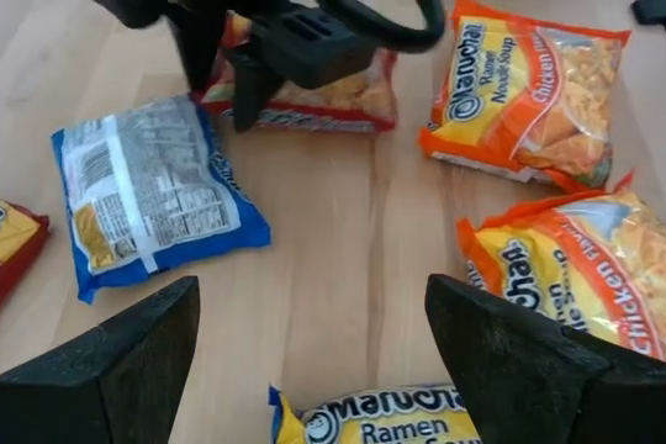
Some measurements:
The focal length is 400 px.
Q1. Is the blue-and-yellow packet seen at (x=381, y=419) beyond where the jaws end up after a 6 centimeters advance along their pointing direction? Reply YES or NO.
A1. NO.

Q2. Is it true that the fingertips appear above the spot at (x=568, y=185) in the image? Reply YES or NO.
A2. NO.

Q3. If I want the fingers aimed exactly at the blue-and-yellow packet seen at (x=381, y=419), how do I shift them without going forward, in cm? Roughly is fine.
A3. 4 centimeters right / 9 centimeters down.

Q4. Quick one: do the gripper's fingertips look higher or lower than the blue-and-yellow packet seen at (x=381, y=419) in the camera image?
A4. Higher.

